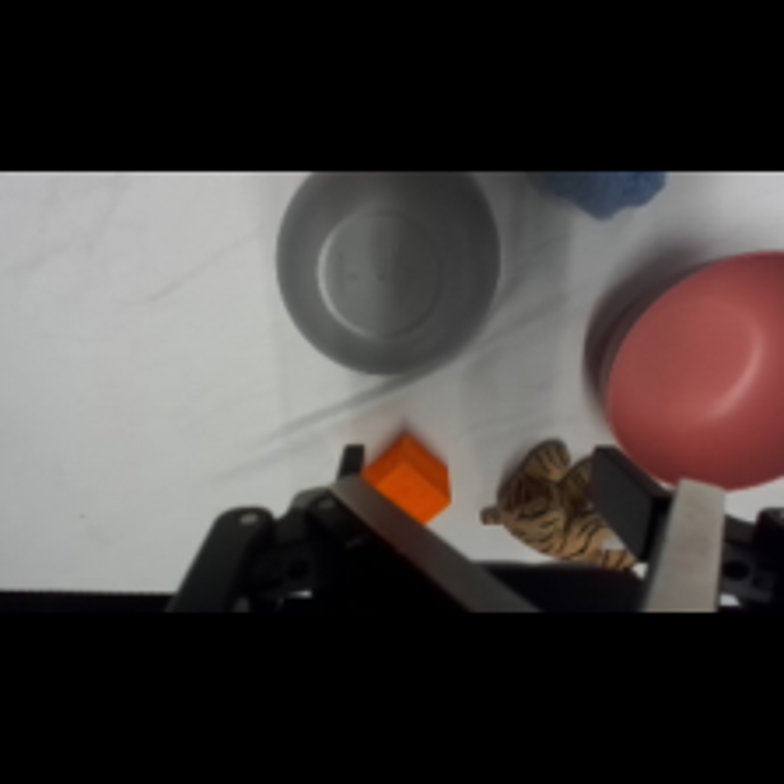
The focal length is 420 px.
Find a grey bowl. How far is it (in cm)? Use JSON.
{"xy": [386, 274], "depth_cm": 33.2}
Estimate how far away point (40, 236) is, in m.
0.34
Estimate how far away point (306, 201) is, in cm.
31.6
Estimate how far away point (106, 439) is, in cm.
40.9
